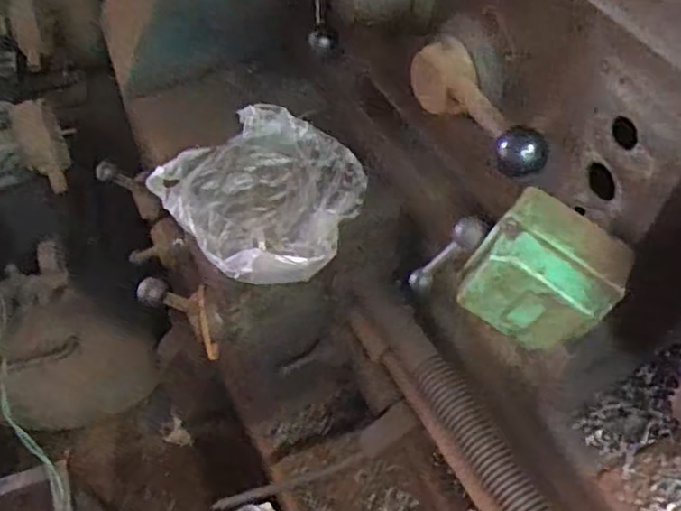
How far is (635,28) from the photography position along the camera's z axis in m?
0.43

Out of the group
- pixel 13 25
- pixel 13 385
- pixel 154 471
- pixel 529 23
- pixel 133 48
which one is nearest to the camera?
pixel 529 23

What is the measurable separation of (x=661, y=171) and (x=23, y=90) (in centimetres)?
117.7

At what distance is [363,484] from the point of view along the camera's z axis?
97.5cm

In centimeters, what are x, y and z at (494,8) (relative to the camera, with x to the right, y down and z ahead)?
(12.4, -19.9, 55.0)

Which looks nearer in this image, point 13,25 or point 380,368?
point 380,368

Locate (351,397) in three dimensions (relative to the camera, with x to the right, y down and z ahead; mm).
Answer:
(17, 220, 1061)

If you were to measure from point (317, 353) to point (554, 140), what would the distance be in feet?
1.50

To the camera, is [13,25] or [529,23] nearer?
[529,23]

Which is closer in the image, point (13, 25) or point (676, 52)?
point (676, 52)

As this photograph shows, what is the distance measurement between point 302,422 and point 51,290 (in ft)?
1.49

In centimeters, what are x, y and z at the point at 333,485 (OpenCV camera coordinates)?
(-1.0, 32.4, 96.7)

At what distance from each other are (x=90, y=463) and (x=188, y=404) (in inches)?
8.23

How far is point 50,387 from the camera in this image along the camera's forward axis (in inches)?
45.84

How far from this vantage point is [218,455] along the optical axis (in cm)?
136.2

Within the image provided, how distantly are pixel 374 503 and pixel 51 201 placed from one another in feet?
2.19

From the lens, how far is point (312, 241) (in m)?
0.72

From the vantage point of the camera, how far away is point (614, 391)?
0.70 meters

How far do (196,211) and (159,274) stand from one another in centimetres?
18.7

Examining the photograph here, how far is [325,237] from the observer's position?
0.72 metres

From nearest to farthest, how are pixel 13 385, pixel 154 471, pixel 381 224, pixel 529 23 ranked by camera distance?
1. pixel 529 23
2. pixel 381 224
3. pixel 13 385
4. pixel 154 471

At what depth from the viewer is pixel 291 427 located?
1011 mm

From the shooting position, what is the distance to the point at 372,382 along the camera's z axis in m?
0.84
